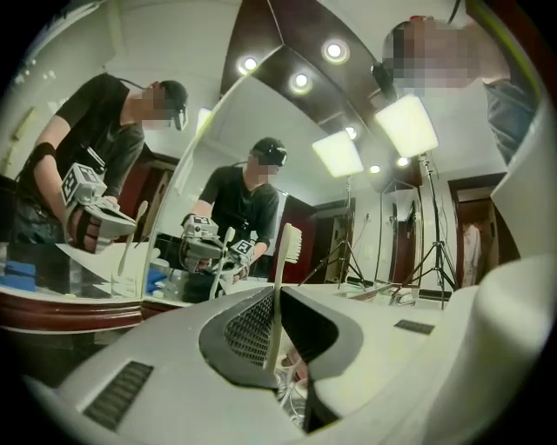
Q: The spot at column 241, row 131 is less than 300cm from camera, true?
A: yes
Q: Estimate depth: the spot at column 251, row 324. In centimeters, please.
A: 7.0cm
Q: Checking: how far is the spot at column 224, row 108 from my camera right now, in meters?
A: 1.010m
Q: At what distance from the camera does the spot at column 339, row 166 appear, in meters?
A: 1.018m
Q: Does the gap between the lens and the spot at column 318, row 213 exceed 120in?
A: no
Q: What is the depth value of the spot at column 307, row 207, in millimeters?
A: 2268mm
